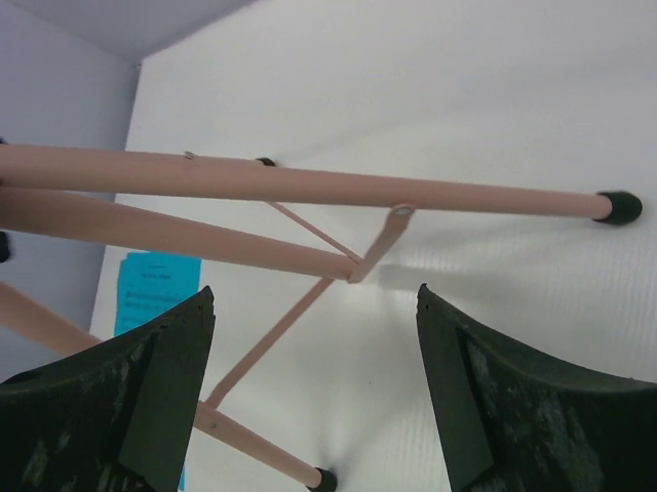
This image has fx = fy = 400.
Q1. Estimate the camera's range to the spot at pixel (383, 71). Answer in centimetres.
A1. Maybe 36.6 cm.

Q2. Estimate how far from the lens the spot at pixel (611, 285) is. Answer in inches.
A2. I'd say 9.2 in.

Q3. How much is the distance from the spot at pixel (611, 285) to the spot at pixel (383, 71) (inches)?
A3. Roughly 10.0 in in a straight line.

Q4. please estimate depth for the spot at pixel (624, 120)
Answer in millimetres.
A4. That's 242 mm.

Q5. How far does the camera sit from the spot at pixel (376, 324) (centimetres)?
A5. 33.0 cm from the camera.

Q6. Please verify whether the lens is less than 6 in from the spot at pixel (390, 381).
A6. Nope

